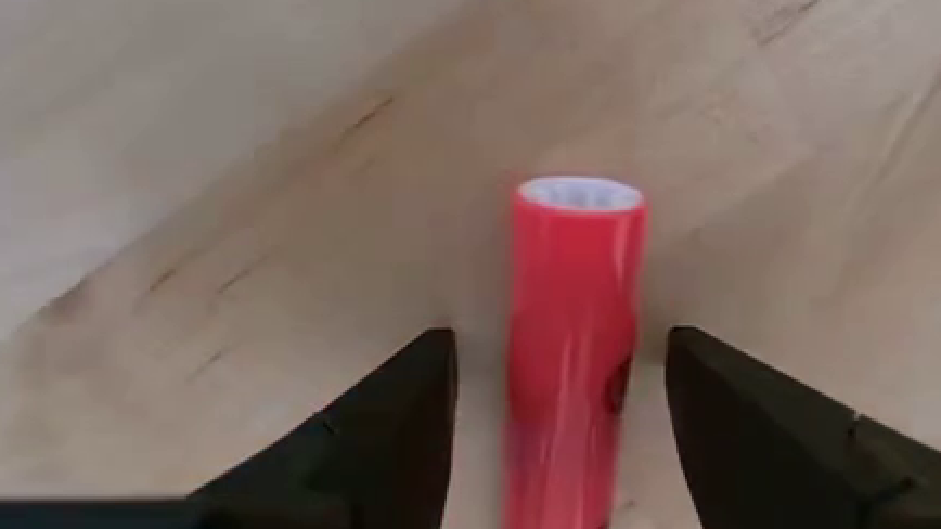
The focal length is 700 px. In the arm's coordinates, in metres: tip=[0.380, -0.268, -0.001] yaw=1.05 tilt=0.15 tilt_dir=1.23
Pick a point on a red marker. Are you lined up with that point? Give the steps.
Red marker: at (575, 367)
Going straight down, the gripper lands at: (567, 365)
Gap right in the image ≈ -0.001 m
Gap up in the image ≈ 0.006 m
Image right, in the arm's axes = (cos(yaw), sin(yaw)) = (cos(1.05), sin(1.05)) = (0.498, 0.867)
Image up, in the arm's axes = (-sin(yaw), cos(yaw)) = (-0.867, 0.498)
Move = gap right × image right + gap up × image up = -0.001 × (0.498, 0.867) + 0.006 × (-0.867, 0.498) = (-0.006, 0.002) m
Target = tip + move = (0.380, -0.268) + (-0.006, 0.002) = (0.374, -0.266) m
Length of the move = √((-0.006)² + 0.002²) = 0.006 m
Lined up (within 0.02 m)? 0.006 < 0.02, so yes
